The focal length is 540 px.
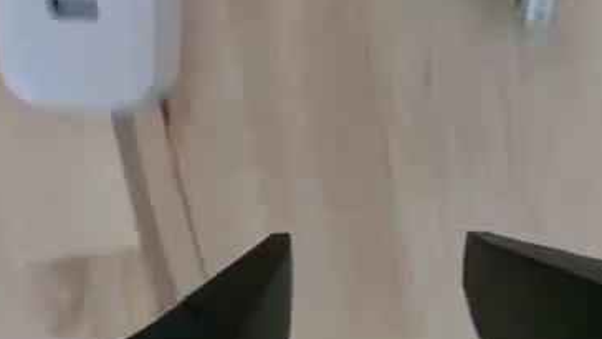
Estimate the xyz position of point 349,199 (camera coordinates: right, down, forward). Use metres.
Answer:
(0.016, 0.010, 0.174)

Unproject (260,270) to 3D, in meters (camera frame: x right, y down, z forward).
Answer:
(-0.006, 0.016, 0.084)

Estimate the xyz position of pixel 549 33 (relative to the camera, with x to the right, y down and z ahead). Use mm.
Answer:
(77, -42, 160)

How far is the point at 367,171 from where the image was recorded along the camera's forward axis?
172 millimetres

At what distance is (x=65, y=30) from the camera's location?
0.17m

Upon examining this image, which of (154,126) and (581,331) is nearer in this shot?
(581,331)

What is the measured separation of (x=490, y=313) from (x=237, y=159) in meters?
0.10

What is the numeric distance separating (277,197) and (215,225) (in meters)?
0.02

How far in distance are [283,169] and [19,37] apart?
92 millimetres

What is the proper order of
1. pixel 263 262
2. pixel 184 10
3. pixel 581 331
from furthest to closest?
pixel 184 10 → pixel 263 262 → pixel 581 331

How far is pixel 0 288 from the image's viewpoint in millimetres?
186

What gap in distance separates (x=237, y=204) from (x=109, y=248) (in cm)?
4.6

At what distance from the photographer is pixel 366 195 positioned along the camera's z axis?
0.17 m

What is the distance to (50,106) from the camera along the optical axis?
0.17 meters

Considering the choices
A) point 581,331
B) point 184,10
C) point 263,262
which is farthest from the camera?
point 184,10

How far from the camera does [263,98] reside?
0.17 m

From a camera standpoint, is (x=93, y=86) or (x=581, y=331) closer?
(x=581, y=331)

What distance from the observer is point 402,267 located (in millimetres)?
178

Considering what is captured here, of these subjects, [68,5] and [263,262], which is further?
[68,5]

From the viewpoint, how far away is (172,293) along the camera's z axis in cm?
18.3

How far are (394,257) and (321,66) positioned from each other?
0.219 ft

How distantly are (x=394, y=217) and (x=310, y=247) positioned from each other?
3.0 cm

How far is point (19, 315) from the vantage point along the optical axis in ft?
0.61
